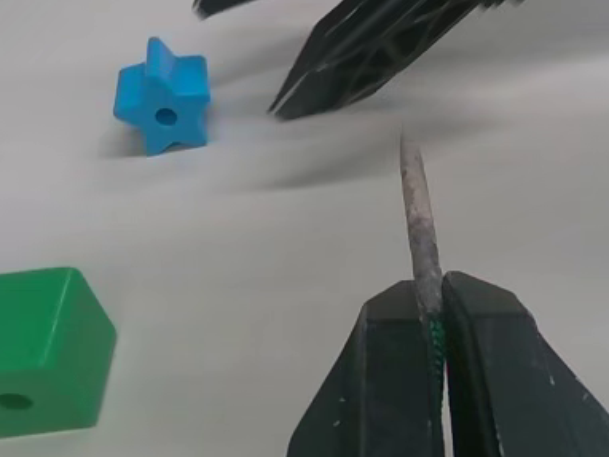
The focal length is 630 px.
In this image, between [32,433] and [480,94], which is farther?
[480,94]

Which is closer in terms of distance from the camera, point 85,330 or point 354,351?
point 354,351

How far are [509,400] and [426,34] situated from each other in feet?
0.482

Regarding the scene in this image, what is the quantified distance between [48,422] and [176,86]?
11.9cm

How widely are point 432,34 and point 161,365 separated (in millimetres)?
124

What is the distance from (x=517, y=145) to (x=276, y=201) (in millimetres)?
85

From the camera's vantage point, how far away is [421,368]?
0.070 meters

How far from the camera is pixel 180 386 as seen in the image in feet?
0.537

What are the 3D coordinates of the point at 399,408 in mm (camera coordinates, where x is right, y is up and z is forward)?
(10, -19, 65)

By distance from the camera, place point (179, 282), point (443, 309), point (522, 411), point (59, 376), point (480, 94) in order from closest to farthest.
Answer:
point (522, 411), point (443, 309), point (59, 376), point (179, 282), point (480, 94)

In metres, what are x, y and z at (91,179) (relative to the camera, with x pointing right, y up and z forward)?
(-0.074, 0.017, 0.231)

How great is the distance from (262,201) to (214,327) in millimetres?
51

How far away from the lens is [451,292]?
0.087 meters

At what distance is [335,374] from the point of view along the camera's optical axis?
7.5 cm

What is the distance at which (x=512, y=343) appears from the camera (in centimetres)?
7.3

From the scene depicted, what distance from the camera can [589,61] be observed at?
0.799 feet

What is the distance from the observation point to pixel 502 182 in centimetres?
20.0

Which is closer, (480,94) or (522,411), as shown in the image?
(522,411)

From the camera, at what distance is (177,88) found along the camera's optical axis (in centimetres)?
22.4

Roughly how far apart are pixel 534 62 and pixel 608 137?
5.3 cm

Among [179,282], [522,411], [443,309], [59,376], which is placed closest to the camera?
[522,411]

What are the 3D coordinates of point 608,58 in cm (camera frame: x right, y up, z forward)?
(12.3, 7.0, 24.4)

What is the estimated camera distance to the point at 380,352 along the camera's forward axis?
0.073 metres
